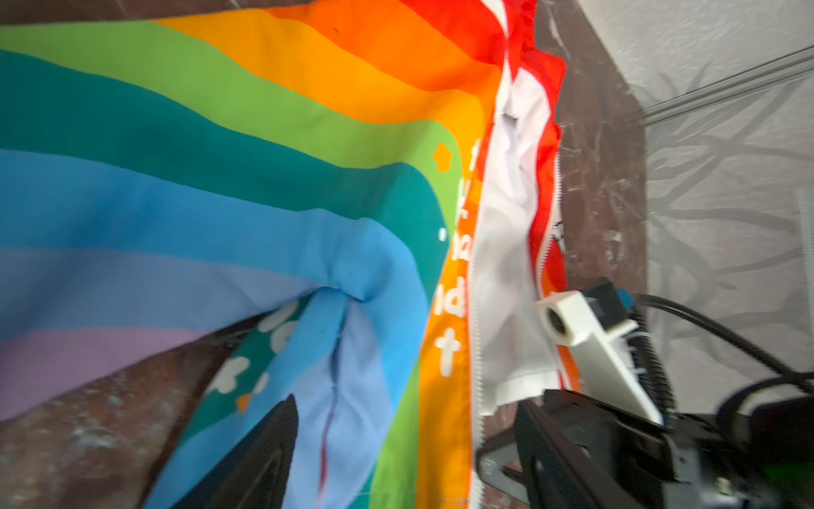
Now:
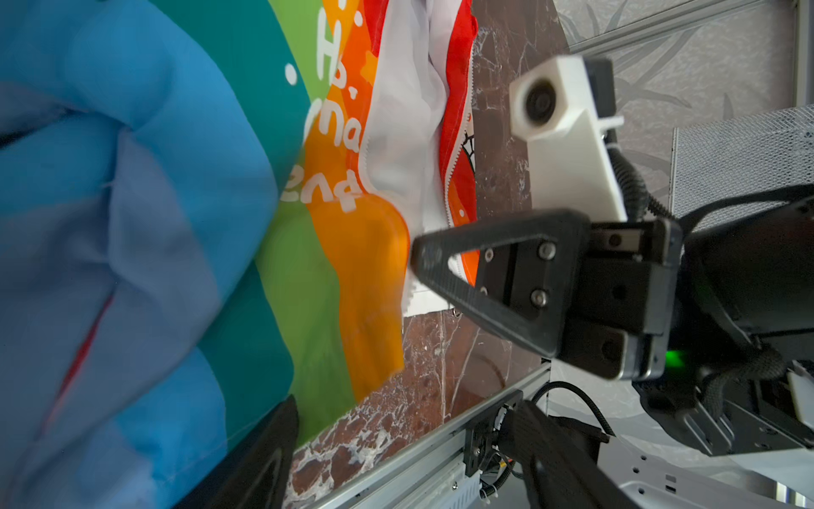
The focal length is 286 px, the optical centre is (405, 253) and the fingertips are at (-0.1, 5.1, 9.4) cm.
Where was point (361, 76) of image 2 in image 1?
[471, 200]
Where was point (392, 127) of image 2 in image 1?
[494, 231]
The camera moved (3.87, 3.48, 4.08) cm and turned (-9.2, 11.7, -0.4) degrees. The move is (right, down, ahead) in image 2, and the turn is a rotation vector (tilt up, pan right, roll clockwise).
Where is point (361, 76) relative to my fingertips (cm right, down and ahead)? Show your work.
Same point in image 1: (471, 200)
Lens distortion: small, but non-square pixels can throw off triangulation
Estimated depth ≈ 20.0 cm
Right of the camera ≈ -3.1 cm
Down from the camera ≈ -11.6 cm
From the fingertips = (right, down, depth) - fingertips = (-3.1, -11.6, 20.0) - (-0.1, 5.1, 9.4) = (-3.0, -16.7, 10.6) cm
Would the fingertips close on that exact spot? no
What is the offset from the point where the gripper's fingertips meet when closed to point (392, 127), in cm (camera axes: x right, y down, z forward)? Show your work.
Same point in image 1: (494, 231)
Lens distortion: small, but non-square pixels can throw off triangulation
Estimated depth ≈ 23.3 cm
Right of the camera ≈ -1.1 cm
Down from the camera ≈ -9.6 cm
From the fingertips = (right, down, depth) - fingertips = (-1.1, -9.6, 23.3) - (-0.1, 5.1, 9.4) = (-1.0, -14.7, 13.9) cm
Would the fingertips close on that exact spot? no
